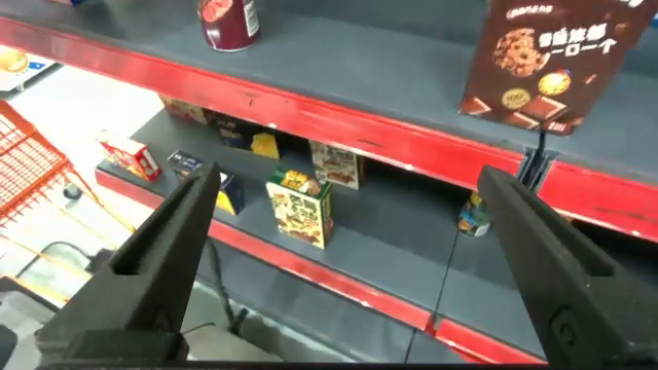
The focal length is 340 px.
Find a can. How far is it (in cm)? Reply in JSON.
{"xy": [227, 15], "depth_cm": 34.1}
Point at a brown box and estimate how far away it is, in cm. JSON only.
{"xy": [556, 42], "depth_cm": 22.1}
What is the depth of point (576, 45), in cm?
21.9
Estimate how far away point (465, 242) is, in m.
0.66
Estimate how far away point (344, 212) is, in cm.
70.7
